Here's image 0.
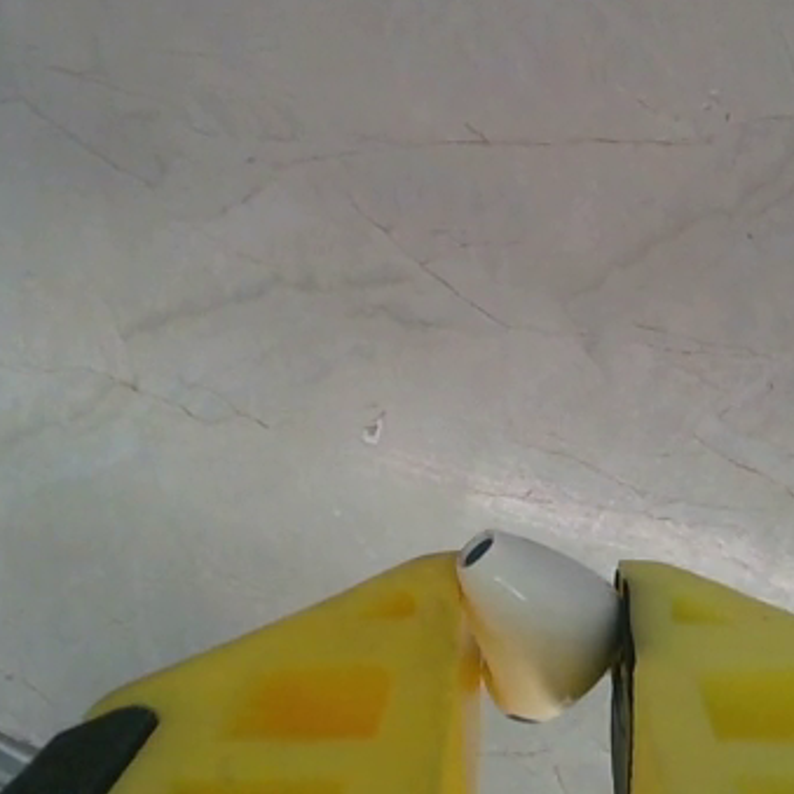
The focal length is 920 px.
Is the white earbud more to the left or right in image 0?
Right.
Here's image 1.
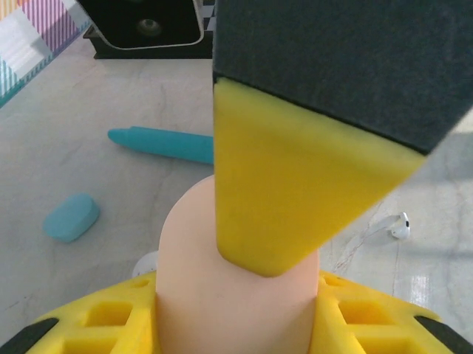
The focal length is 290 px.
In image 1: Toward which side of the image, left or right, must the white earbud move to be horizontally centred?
Left.
